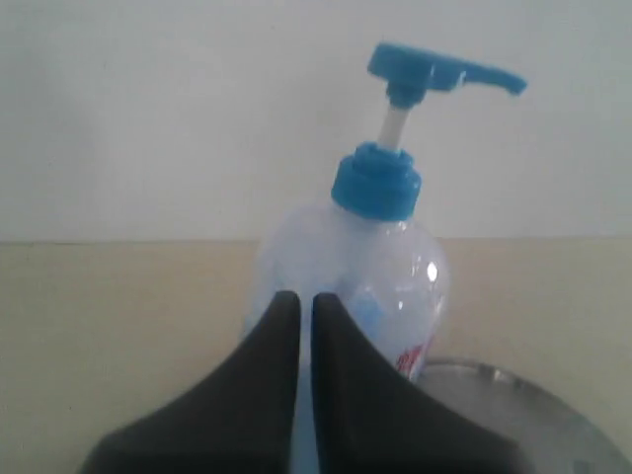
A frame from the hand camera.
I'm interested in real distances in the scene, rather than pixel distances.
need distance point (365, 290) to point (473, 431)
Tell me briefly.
Roughly 134 millimetres in a straight line.
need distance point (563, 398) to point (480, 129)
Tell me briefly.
Roughly 280 millimetres in a straight line.
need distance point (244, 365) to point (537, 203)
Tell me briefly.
Roughly 640 millimetres in a straight line.
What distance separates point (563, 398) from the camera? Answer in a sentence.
It's 406 millimetres away.
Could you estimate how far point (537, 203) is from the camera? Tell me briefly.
Approximately 641 millimetres.
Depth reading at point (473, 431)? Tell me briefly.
61 millimetres.
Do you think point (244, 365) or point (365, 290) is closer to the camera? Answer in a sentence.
Point (244, 365) is in front.
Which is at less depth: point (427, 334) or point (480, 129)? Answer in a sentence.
Point (427, 334) is in front.
